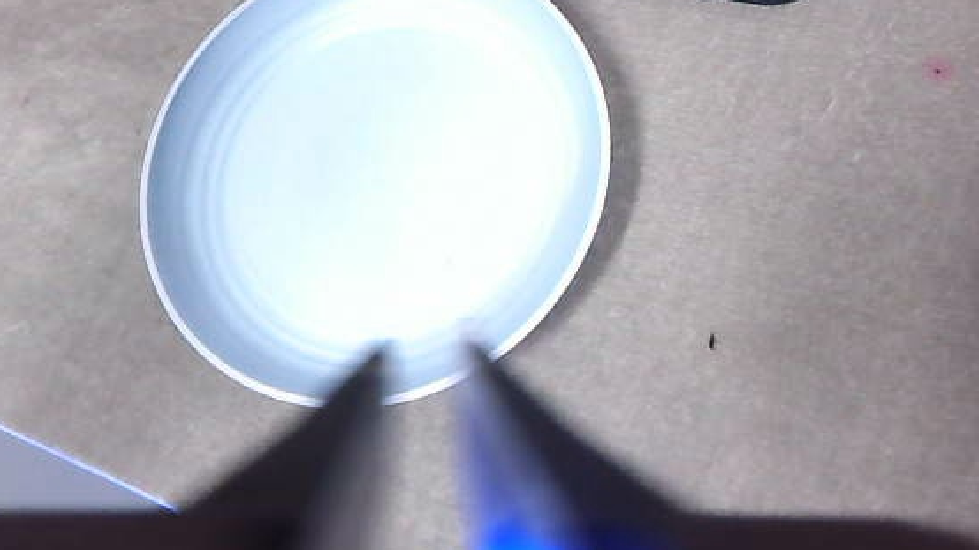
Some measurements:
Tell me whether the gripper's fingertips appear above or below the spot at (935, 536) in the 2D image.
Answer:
Above
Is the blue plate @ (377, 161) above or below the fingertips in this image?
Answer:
Above
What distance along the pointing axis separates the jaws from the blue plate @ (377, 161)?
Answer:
Approx. 23.0 centimetres
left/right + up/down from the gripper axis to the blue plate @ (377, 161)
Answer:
Left 2.3 centimetres, down 3.7 centimetres
